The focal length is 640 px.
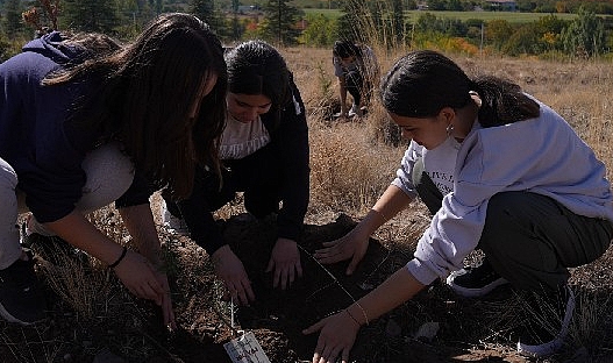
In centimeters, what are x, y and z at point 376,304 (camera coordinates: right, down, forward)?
(20, 36, 189)

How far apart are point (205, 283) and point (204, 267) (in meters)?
0.09

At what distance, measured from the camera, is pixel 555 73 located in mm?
9512

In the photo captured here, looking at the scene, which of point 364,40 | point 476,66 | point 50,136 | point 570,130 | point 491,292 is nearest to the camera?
point 50,136

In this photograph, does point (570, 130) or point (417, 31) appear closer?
point (570, 130)

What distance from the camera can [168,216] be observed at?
8.85ft

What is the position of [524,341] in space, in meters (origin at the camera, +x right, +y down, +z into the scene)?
(0.71, 0.52, 2.10)

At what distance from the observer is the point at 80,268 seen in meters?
2.03

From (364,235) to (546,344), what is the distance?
2.31 ft

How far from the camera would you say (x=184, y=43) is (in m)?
1.58

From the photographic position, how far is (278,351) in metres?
2.06

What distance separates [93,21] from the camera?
1988 centimetres

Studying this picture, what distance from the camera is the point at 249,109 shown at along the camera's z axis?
2152mm

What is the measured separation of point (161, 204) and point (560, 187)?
1849mm

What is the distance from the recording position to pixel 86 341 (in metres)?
2.01

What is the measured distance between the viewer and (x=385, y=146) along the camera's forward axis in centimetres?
443

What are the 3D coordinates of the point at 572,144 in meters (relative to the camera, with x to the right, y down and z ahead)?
(0.82, -0.11, 1.98)

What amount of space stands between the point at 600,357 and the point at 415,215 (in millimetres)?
1160

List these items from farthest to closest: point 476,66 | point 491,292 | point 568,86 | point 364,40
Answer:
1. point 476,66
2. point 568,86
3. point 364,40
4. point 491,292

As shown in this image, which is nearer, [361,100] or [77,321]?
[77,321]

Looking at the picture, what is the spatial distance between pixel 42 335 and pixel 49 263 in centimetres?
23

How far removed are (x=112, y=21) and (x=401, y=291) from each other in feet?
75.3
